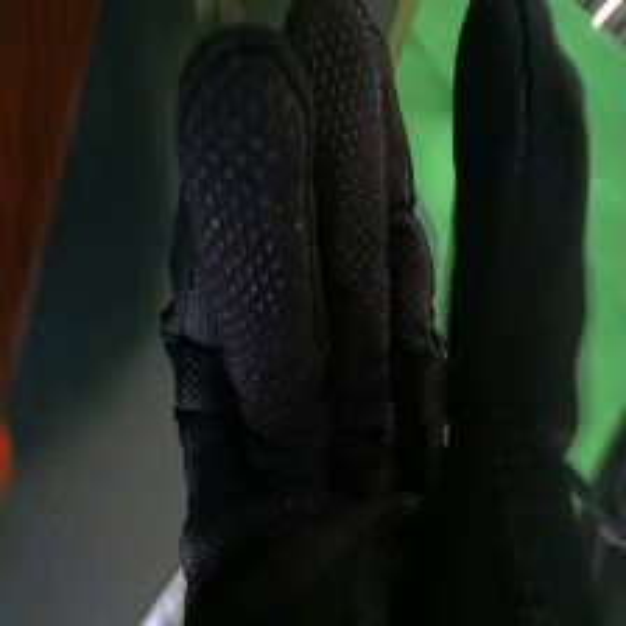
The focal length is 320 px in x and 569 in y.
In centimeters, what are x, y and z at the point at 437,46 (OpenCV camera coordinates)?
(45.9, -56.4, 119.1)

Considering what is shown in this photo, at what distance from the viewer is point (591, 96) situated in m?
1.085

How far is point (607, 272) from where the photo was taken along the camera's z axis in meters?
1.094

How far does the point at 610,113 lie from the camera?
1076 mm

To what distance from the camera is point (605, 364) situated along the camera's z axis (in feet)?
3.574

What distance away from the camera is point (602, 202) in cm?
109.1

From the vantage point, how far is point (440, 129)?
1.181m

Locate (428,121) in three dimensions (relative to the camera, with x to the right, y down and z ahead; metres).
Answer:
(0.425, -0.401, 1.188)

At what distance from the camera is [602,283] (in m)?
1.097

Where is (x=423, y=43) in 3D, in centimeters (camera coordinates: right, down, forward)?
(40.8, -57.3, 119.8)

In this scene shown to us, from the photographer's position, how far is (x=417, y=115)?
1.193 metres

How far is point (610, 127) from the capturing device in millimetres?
1078
